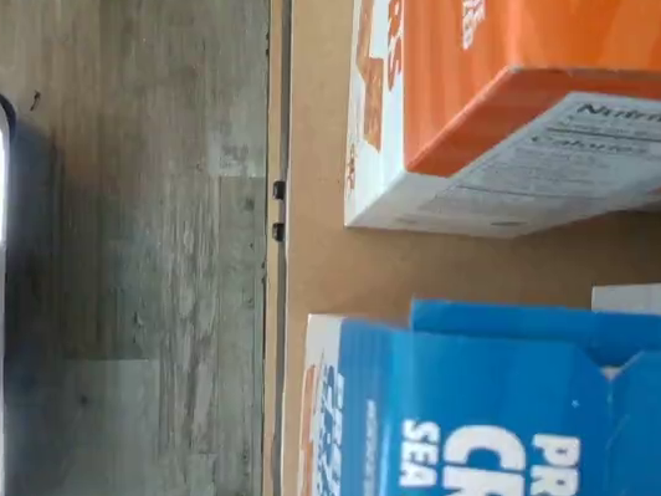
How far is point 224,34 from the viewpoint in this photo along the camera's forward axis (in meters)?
1.04

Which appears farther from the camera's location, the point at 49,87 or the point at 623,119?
the point at 49,87

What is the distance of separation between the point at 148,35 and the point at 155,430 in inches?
20.65

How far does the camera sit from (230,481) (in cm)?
98.9

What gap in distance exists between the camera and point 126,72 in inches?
40.16

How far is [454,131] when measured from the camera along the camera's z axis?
0.14 m

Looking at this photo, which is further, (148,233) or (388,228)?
(148,233)

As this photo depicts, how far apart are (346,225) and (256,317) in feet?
2.35

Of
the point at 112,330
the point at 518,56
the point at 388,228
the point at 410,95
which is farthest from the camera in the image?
the point at 112,330

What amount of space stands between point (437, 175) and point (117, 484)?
907 millimetres

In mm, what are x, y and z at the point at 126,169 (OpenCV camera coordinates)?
(-270, -103, 1010)

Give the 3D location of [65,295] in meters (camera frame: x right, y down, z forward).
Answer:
(-0.344, 0.062, 0.990)

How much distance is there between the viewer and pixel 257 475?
0.99 meters

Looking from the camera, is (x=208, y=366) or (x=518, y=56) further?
(x=208, y=366)

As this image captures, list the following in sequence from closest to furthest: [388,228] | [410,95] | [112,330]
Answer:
[410,95], [388,228], [112,330]

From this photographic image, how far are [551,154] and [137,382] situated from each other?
91.0 cm

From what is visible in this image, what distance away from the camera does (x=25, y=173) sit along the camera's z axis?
39.25 inches

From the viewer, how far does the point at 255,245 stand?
1018 millimetres

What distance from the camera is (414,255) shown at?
312 mm

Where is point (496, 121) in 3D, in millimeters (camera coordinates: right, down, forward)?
(29, -22, 132)

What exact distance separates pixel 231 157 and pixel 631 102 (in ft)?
3.06

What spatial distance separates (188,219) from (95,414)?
28.0 cm

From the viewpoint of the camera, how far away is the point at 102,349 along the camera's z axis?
0.99 meters
